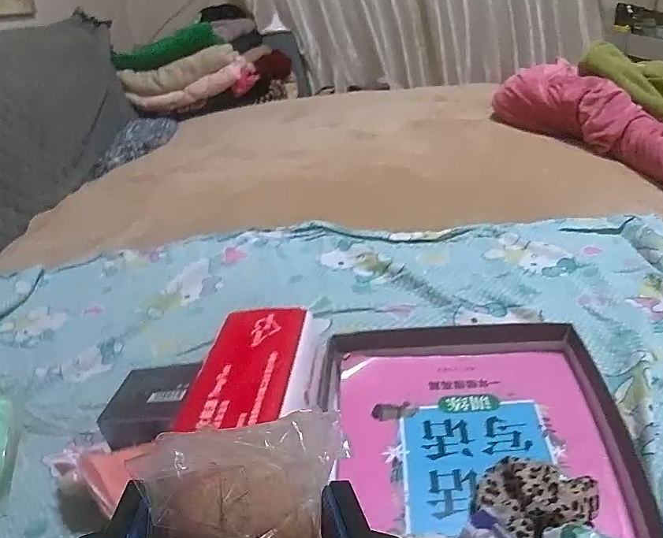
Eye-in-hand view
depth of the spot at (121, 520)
Approximately 85 mm.
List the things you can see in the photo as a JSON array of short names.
["bed", "light blue patterned sheet", "tan bed cover", "stack of folded fabrics", "curtain", "pink bundled fabric", "green fabric", "red and white box", "dark box", "shallow open box", "pink book", "leopard-print scrunchie", "brown item in a clear plastic bag", "gripper"]
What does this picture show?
A bed with a light blue patterned sheet over a tan cover, where boxes, a pink book in a shallow open box and other small items are laid out in front of a gripper holding something in a clear plastic bag.
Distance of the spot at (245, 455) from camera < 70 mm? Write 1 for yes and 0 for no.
0
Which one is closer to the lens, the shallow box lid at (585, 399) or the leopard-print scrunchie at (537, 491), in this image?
The leopard-print scrunchie is closer to the camera.
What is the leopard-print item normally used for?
Tying up hair
